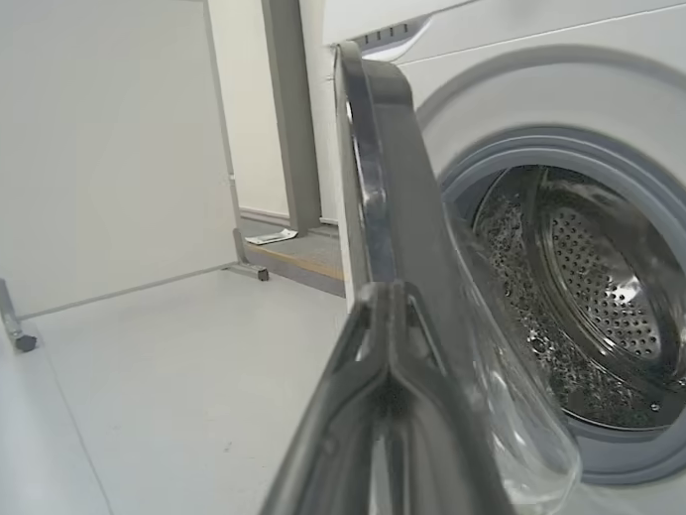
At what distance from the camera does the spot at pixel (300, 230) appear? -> 238 centimetres
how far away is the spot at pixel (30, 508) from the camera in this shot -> 100 centimetres
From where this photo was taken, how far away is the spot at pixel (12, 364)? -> 163 centimetres
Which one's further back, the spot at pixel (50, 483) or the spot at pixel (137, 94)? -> the spot at pixel (137, 94)
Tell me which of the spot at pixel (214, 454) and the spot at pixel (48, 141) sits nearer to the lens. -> the spot at pixel (214, 454)
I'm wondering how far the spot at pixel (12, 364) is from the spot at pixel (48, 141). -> 73 centimetres
